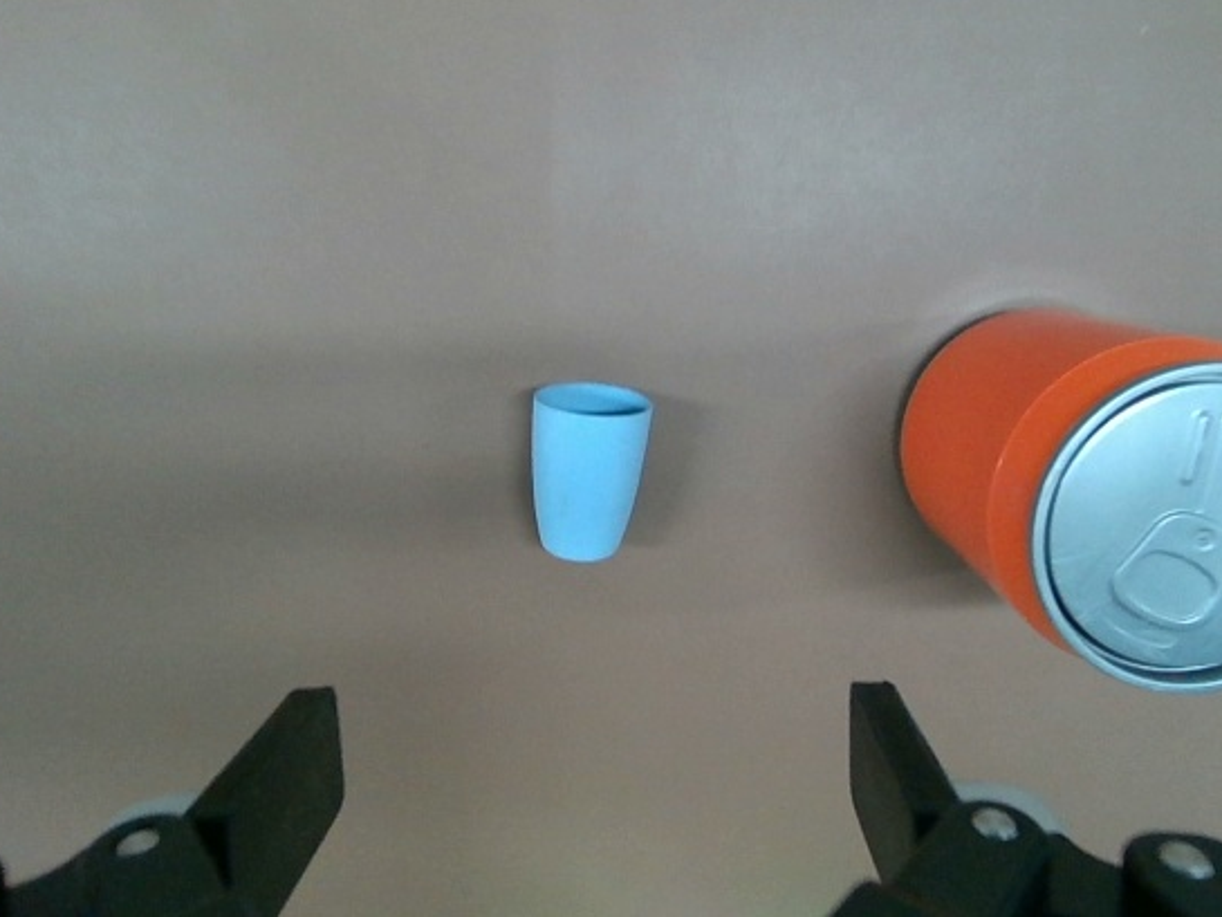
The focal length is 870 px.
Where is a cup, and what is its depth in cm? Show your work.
Location: (590, 424)
Edge pixels: (591, 384), (591, 561)
Apparent size = 561 − 384 = 177 px
True size ≈ 12.0 cm
Depth = focal length × true size ÷ apparent size = 870 × 12.0 ÷ 177 = 59.0 cm
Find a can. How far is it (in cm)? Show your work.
Location: (1149, 489)
Edge pixels: (1054, 643), (1213, 338)
Apparent size = √((1213 − 1054)² + (643 − 338)²) = 344 px
True size ≈ 16.7 cm
Depth = focal length × true size ÷ apparent size = 870 × 16.7 ÷ 344 = 42.2 cm
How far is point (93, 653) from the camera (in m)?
0.65
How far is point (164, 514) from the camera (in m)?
0.63
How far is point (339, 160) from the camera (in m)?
0.58
